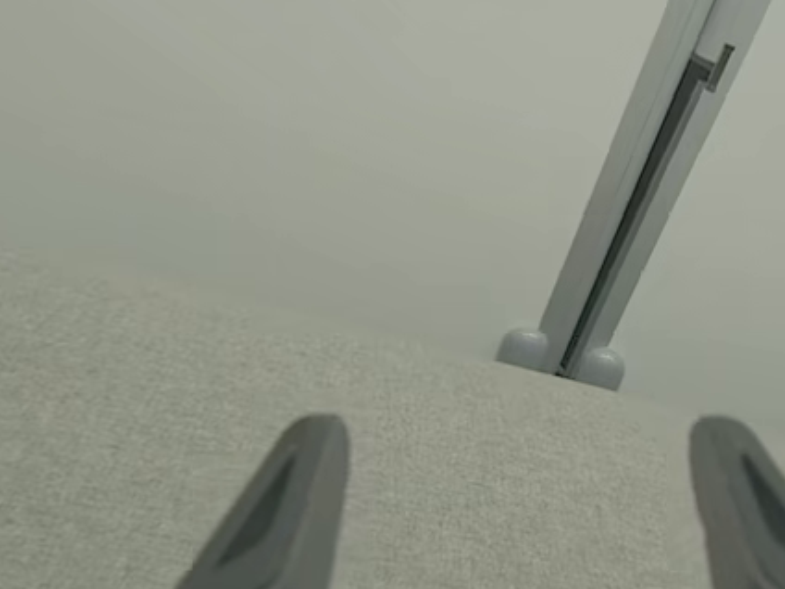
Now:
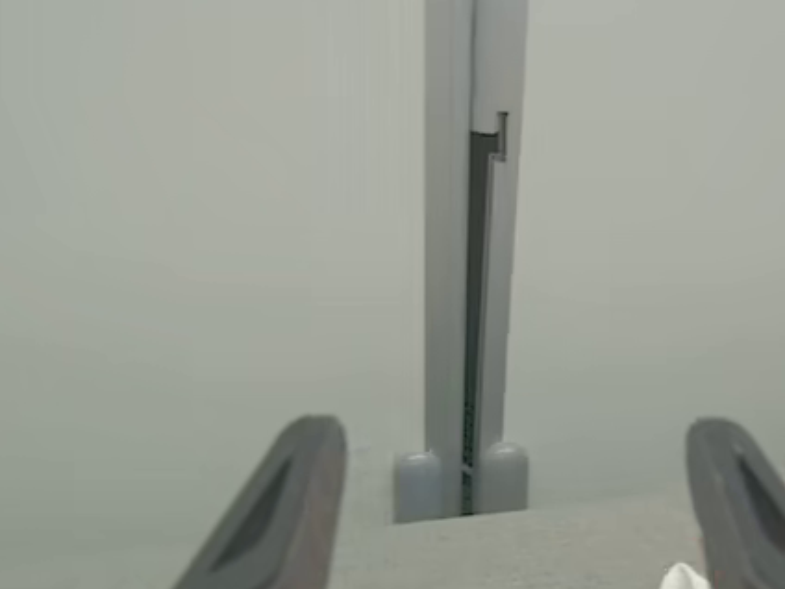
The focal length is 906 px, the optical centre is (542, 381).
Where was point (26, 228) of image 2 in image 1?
[274, 4]
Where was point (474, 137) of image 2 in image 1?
[693, 62]
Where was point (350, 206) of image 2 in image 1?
[562, 84]
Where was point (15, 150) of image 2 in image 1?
out of view
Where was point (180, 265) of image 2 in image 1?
[394, 85]
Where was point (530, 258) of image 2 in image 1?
[700, 188]
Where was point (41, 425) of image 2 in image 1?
[219, 186]
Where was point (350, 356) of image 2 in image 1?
[508, 221]
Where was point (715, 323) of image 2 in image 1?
out of view
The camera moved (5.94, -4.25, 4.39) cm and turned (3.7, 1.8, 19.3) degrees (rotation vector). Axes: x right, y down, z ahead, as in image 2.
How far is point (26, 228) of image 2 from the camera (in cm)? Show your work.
Same point in image 1: (274, 4)
Lens distortion: small
Corrected for the turn = (274, 4) rotated by (-3.7, -1.8, -19.3) degrees = (150, 178)
Shift in x = 150 - 26 = 124 px
Pixels from centre = 150 - 542 = -392 px
Depth = (focal length * move right - pixels from centre * move ahead) / shift = (906 * 5.94 - (-392) * 4.39) / 124 = (5381.64 - (-1720.88)) / 124 = 7102.52 / 124 = 57.3 cm
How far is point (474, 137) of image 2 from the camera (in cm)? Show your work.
Same point in image 1: (693, 62)
Lens distortion: small
Corrected for the turn = (693, 62) rotated by (-3.7, -1.8, -19.3) degrees = (560, 100)
Shift in x = 560 - 474 = 86 px
Pixels from centre = 560 - 542 = 18 px
Depth = (focal length * move right - pixels from centre * move ahead) / shift = (906 * 5.94 - 18 * 4.39) / 86 = (5381.64 - 79.02) / 86 = 5302.62 / 86 = 61.7 cm
